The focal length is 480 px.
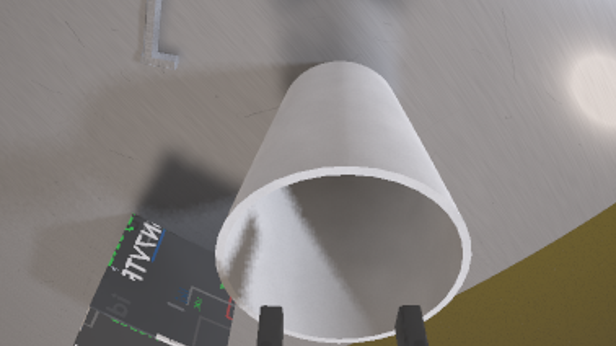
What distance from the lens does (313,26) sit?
0.734 feet

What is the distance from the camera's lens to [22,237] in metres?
0.326

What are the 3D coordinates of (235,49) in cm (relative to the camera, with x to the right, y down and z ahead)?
(-3.7, -6.2, 23.2)

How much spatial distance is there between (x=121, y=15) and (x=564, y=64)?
23.8 centimetres

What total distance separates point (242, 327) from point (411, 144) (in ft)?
0.845

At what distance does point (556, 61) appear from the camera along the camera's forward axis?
0.742ft

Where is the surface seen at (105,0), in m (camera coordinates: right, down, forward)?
(-0.105, -0.087, 0.218)

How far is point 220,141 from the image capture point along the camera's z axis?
26.5cm

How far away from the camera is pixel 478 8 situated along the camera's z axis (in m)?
0.213

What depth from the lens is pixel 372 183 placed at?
0.244 metres

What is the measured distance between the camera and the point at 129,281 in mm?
262

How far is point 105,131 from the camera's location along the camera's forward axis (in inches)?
10.42

